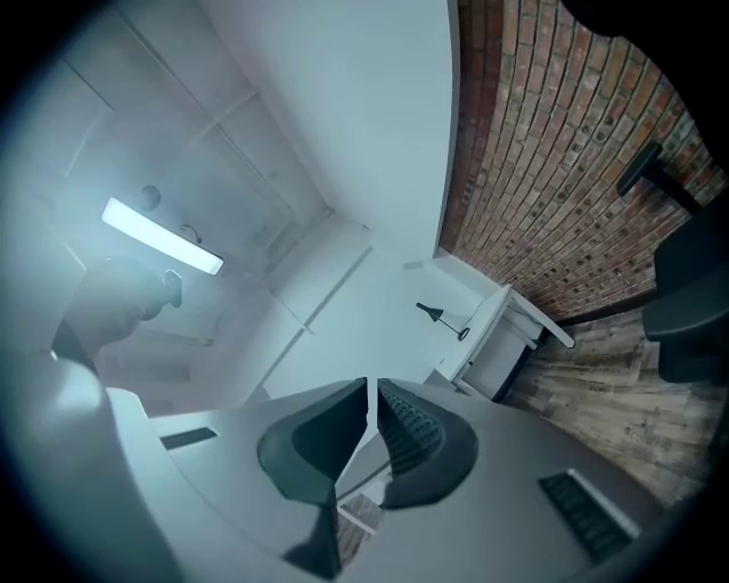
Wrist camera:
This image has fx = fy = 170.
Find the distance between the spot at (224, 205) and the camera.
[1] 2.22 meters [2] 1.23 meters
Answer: 2
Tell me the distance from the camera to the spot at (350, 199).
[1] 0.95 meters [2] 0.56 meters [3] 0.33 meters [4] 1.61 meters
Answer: 4
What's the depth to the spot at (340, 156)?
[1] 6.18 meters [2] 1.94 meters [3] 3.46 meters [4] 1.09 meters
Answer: 4
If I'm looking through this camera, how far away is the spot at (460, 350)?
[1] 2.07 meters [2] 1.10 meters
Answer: 2
